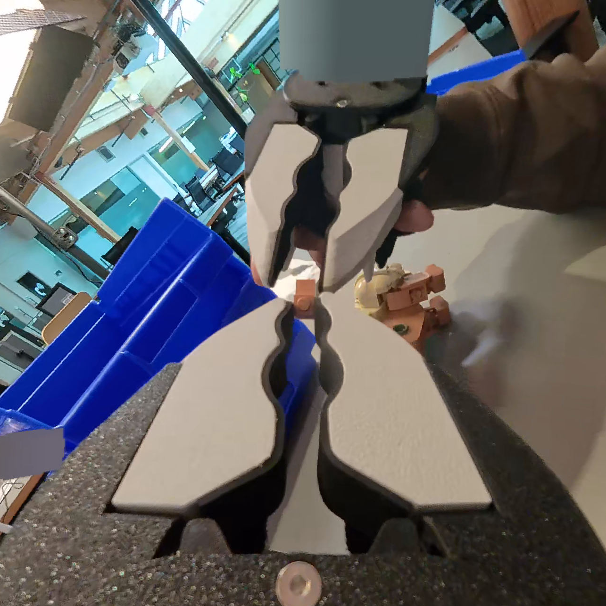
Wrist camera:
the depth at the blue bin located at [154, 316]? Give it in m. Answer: approximately 0.287 m
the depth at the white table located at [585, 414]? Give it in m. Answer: approximately 0.211 m
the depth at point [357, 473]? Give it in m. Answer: approximately 0.066 m
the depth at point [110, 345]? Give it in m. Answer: approximately 0.527 m
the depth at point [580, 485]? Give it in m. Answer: approximately 0.188 m
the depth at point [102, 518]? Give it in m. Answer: approximately 0.059 m
